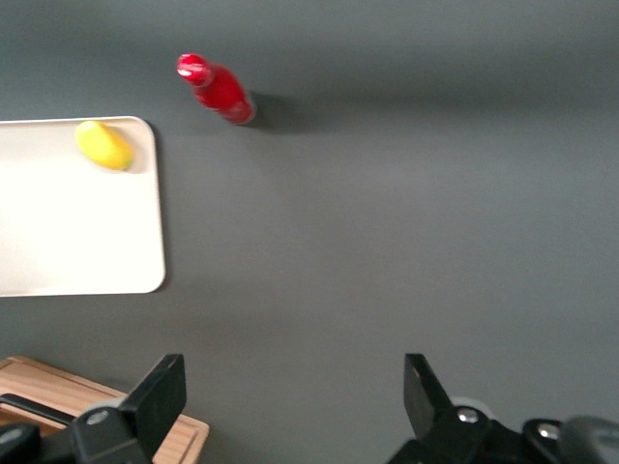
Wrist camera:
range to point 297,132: 0.551 m
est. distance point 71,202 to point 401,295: 0.529 m
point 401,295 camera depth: 0.578 m
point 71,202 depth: 0.568 m
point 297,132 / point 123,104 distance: 0.262 m
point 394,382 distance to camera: 0.596 m
